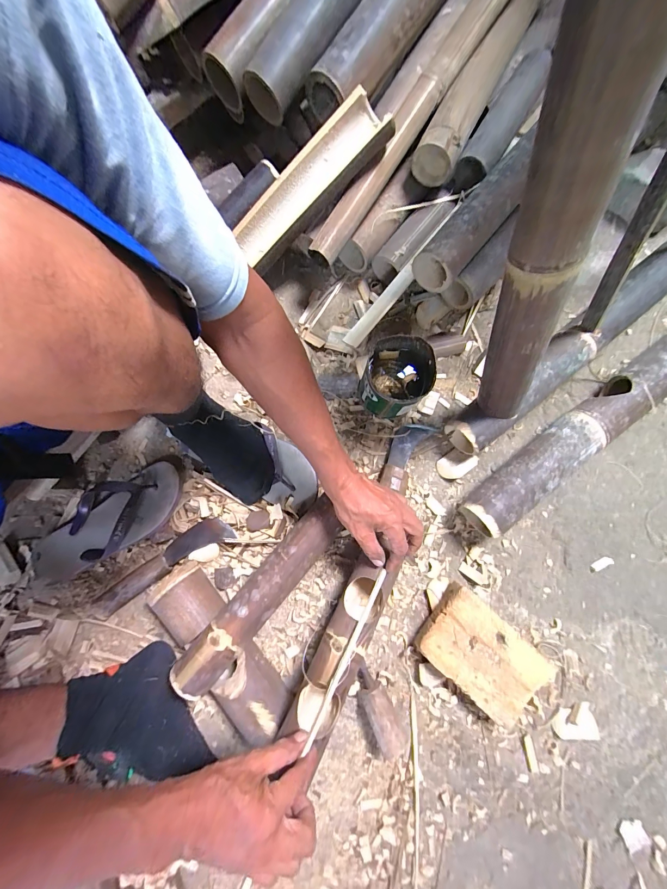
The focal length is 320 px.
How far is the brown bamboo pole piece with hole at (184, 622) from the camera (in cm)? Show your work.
Edge pixels: (164, 577), (276, 733)
True span across the view ≈ 28.5 cm
Apparent span = √((276 - 164)² + (733 - 577)²) = 192 px
Distance = focal length × true span / apparent span = 320 × 28.5 / 192 = 47.5 cm
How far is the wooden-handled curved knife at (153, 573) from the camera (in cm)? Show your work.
Edge pixels: (91, 609), (228, 524)
True span across the view ≈ 26.0 cm
Apparent span = √((228 - 91)² + (609 - 524)²) = 161 px
Distance = focal length × true span / apparent span = 320 × 26.0 / 161 = 51.7 cm
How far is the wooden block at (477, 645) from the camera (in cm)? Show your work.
Edge pixels: (432, 610), (530, 699)
True span across the view ≈ 19.2 cm
Apparent span = √((530 - 432)² + (699 - 610)²) = 132 px
Distance = focal length × true span / apparent span = 320 × 19.2 / 132 = 46.5 cm
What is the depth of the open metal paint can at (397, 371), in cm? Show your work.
Edge pixels: (394, 335), (394, 419)
True span across the view ≈ 13.2 cm
Apparent span = 419 - 335 = 84 px
Distance = focal length × true span / apparent span = 320 × 13.2 / 84 = 50.3 cm
